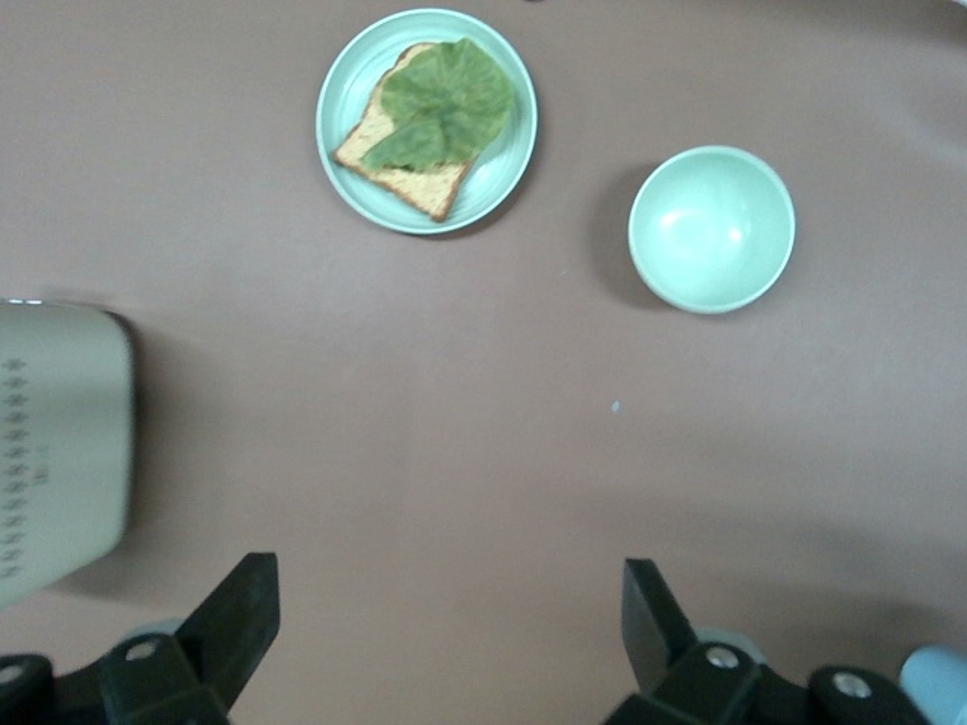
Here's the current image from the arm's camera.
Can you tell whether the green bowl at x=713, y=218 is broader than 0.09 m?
Yep.
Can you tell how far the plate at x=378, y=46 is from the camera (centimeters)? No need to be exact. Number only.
53
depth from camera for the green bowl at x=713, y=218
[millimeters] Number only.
521
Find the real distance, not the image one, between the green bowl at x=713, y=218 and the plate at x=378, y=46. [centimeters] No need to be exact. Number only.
34
